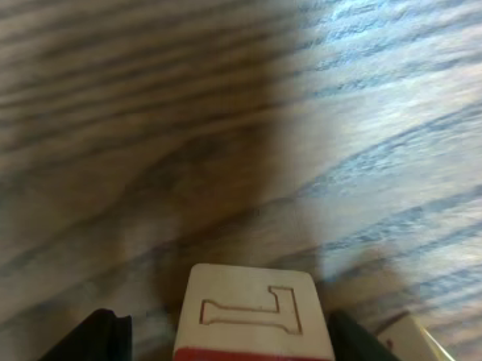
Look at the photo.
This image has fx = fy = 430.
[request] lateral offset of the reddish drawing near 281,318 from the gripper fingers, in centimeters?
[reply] It's 1.5 cm right.
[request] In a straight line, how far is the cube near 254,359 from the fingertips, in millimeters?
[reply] 21 mm in a straight line.
